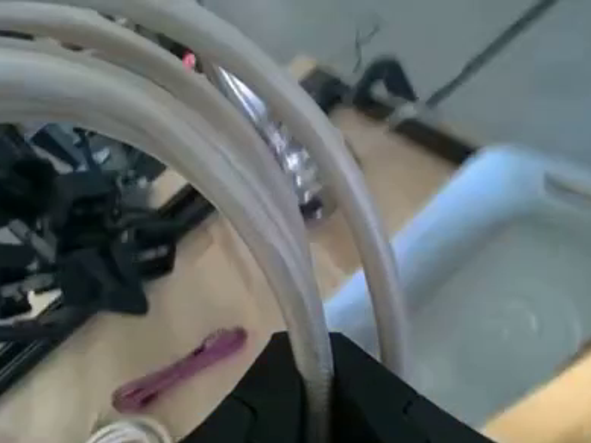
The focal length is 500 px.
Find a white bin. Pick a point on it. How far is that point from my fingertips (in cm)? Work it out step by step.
Where the fingertips would meet: pixel (313, 355), depth: about 10.9 cm
White bin: pixel (532, 249), depth: about 37.9 cm
Forward = object depth - fingertip depth = 37.9 - 10.9 = 27.0 cm
Right of the fingertips: about 19.6 cm
Down from the fingertips: about -3.6 cm
Straight-line distance = sqrt(forward^2 + right^2 + down^2) = sqrt(27.0^2 + 19.6^2 + (-3.6)^2) = 33.6 cm
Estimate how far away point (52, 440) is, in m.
0.579
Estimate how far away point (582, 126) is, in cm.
139.9
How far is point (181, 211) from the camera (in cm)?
68.6
